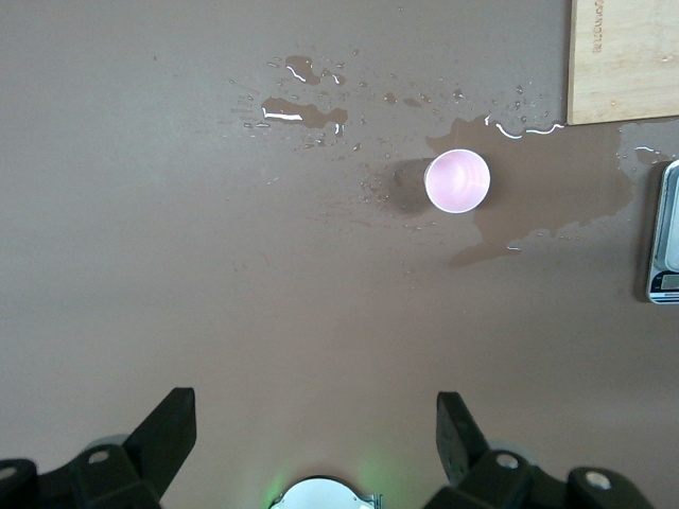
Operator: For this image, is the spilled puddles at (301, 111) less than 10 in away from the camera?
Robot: no
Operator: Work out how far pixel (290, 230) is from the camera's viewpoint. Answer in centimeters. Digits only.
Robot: 60
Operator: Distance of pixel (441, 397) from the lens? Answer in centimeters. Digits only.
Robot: 14
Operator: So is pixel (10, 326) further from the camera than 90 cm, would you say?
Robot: no
